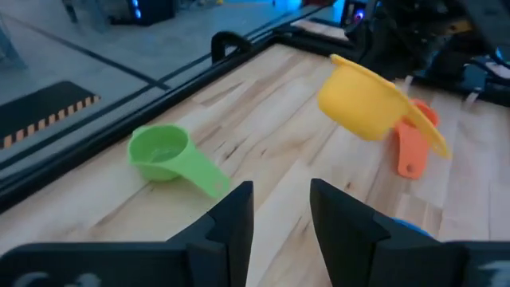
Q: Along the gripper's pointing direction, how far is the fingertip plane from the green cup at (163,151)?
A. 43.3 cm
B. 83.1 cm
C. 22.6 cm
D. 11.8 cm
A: C
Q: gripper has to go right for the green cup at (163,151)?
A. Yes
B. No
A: B
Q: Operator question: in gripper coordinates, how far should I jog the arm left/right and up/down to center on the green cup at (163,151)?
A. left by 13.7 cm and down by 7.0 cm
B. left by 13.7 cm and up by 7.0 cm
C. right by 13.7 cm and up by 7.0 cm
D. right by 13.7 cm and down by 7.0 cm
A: A
